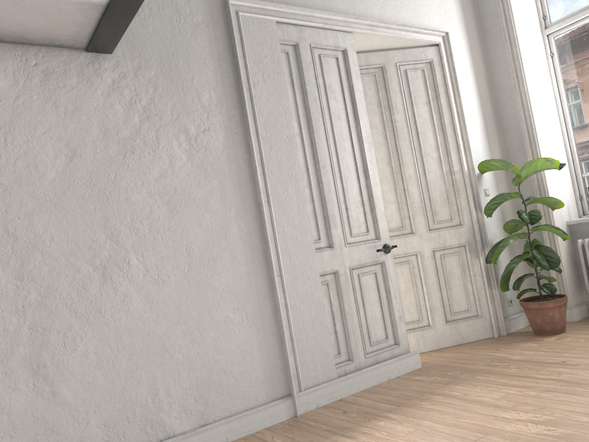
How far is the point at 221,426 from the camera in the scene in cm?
312

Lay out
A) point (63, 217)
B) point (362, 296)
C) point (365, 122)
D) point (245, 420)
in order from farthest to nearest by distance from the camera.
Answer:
point (365, 122) → point (362, 296) → point (245, 420) → point (63, 217)

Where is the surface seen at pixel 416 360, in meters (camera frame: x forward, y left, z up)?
(4.09, -0.98, -1.08)

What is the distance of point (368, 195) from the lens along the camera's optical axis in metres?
4.14

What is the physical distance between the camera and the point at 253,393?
10.8 feet

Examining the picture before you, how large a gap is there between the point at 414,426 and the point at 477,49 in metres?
3.92

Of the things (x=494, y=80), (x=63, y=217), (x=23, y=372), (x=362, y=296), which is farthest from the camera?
(x=494, y=80)

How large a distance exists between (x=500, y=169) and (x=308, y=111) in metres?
2.03

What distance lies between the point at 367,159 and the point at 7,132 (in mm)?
2571

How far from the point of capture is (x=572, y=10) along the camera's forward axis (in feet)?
16.5

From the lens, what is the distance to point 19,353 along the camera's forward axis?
2.61 meters

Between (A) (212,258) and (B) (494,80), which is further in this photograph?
(B) (494,80)

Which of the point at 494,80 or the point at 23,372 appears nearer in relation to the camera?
the point at 23,372

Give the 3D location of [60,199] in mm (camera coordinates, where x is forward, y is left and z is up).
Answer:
(2820, 1296, 140)

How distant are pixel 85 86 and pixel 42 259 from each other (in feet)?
3.40

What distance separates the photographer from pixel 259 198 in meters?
3.50

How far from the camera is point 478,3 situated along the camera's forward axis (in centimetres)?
528

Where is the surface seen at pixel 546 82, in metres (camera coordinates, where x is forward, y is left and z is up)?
(5.15, -2.54, 1.45)

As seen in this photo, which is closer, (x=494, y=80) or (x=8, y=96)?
(x=8, y=96)

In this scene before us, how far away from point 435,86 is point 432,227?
1.35m

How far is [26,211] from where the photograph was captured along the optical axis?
2.72m

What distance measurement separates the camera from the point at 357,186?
410 centimetres

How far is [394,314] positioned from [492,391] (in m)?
1.02
